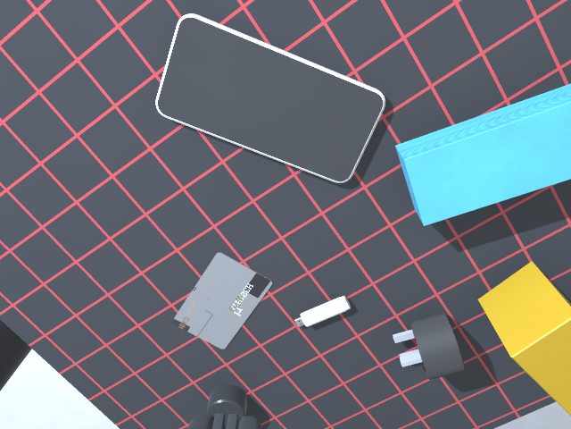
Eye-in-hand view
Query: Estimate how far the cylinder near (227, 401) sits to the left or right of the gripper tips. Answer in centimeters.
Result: left: 4.3
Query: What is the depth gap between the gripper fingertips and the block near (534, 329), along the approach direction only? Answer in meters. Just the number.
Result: 0.226
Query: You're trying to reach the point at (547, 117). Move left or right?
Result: right
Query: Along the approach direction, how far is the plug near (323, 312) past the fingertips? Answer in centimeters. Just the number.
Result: 28.7
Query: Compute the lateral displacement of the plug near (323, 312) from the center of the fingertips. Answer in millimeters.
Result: right: 42
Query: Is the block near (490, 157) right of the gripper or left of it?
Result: right
